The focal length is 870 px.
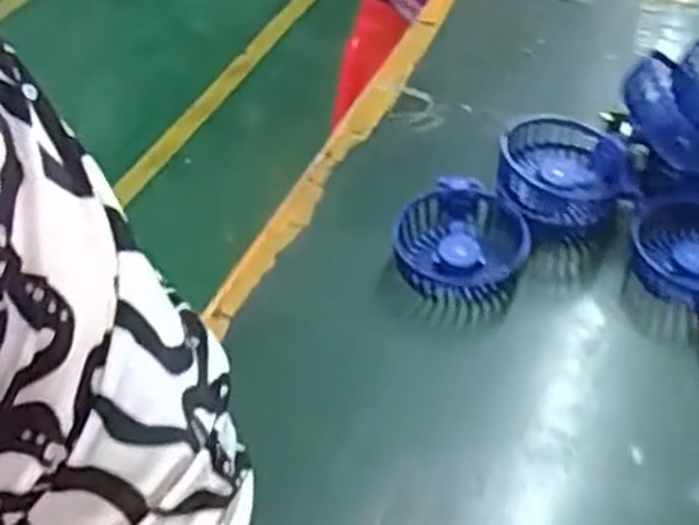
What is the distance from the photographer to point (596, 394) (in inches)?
20.63

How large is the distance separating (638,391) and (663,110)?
0.200m

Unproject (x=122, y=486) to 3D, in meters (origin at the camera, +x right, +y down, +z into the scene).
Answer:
(-0.065, 0.066, 0.270)

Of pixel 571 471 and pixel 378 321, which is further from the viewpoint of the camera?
pixel 378 321

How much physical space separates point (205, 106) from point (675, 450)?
1600 millimetres

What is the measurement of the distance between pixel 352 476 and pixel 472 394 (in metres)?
0.092

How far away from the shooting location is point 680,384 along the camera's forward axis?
525 mm

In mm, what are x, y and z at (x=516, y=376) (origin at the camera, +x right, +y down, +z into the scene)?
(105, 71, 536)

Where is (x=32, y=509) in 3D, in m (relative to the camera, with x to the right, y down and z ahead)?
(-0.086, 0.068, 0.255)

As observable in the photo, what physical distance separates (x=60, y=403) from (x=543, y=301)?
395 millimetres

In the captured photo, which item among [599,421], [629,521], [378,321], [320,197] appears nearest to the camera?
[629,521]

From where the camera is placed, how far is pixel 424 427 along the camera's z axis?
0.507 metres

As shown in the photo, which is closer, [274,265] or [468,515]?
[468,515]

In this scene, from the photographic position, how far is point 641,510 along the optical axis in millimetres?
460

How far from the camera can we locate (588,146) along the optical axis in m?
0.617

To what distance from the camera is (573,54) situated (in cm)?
76.0

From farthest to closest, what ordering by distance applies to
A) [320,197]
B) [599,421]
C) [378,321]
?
[320,197] → [378,321] → [599,421]

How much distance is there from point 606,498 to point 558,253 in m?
0.187

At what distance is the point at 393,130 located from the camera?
0.695 meters

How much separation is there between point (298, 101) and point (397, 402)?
1.463 m

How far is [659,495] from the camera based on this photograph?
466 mm

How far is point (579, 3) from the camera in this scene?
82.1cm

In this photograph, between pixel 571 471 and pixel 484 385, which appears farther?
pixel 484 385
